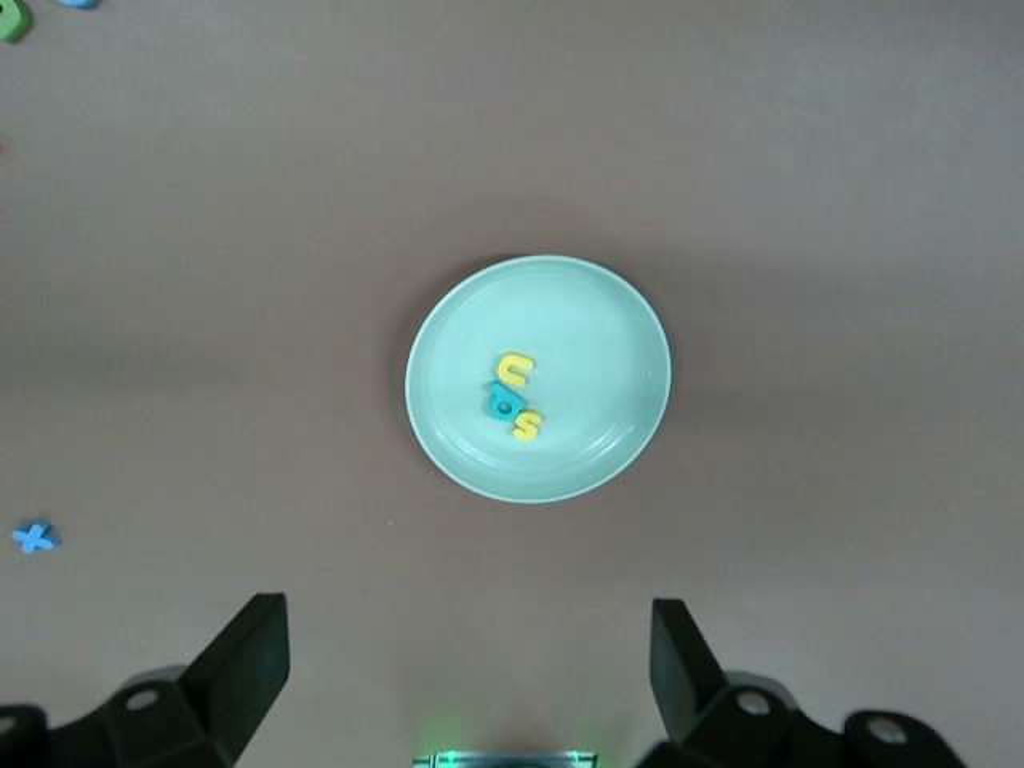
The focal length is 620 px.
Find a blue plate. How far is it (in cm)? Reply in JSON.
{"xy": [541, 432], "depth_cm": 49.7}
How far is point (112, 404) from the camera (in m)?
0.46
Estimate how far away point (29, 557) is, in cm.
50.2
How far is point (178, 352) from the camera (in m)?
0.45
